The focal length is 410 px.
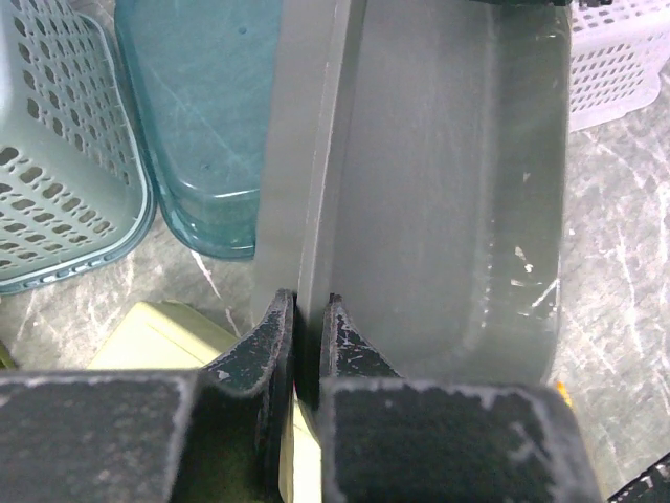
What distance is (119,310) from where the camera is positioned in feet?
1.25

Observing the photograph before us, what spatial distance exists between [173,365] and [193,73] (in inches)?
12.47

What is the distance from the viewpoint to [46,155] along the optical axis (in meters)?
0.27

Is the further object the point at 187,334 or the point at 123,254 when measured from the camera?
the point at 123,254

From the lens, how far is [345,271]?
194 millimetres

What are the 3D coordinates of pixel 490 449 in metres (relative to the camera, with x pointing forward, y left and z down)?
(0.031, -0.012, 0.015)

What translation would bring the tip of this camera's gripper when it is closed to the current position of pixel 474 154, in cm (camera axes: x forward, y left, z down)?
(14.2, -9.9, -9.0)

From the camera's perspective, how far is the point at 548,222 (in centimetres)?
29.9

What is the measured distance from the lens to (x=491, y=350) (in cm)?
27.4

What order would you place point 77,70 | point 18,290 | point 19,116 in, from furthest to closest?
point 18,290
point 77,70
point 19,116

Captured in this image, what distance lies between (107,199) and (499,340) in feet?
1.08

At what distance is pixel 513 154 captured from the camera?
1.000ft

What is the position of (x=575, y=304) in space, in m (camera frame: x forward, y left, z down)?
(0.401, -0.238, 0.049)

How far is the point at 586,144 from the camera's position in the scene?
1.456ft

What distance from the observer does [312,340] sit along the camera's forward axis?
0.12 metres

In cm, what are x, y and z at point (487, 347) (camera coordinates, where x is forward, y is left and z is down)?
(27.5, -10.3, 6.3)

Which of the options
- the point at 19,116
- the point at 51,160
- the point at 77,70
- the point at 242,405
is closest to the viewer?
the point at 242,405

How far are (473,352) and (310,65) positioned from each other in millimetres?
204

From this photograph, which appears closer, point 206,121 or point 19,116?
point 19,116

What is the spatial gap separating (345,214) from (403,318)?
0.242 feet

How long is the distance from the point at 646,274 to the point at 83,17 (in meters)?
0.64

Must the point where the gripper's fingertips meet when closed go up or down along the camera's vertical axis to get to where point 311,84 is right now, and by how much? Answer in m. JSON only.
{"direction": "up", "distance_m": 0.082}

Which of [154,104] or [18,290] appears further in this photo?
[154,104]

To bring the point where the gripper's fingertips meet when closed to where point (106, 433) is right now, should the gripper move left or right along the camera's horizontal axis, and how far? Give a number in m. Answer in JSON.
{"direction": "left", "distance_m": 0.018}

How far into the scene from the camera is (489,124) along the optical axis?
0.30 m

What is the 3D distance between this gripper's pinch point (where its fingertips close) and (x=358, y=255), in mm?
56

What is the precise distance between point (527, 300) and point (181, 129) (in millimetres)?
364
